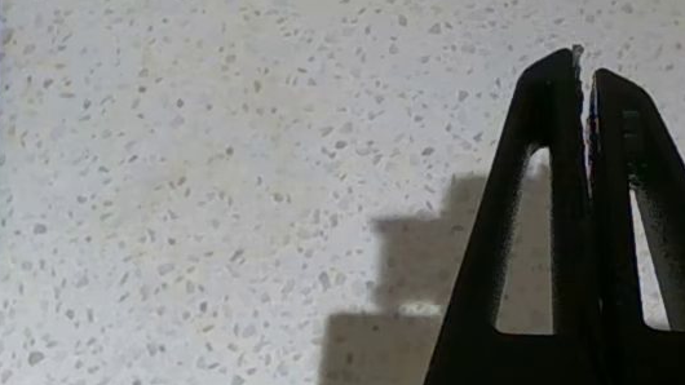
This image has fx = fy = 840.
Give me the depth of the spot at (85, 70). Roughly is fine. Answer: 33 centimetres.
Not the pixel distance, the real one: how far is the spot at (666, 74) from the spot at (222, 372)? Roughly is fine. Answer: 18 centimetres.
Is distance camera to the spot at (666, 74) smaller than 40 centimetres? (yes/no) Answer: Yes.
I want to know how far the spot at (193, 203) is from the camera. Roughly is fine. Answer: 30 centimetres.
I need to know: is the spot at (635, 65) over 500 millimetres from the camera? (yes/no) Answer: No.
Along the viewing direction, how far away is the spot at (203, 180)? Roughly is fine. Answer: 30 centimetres.
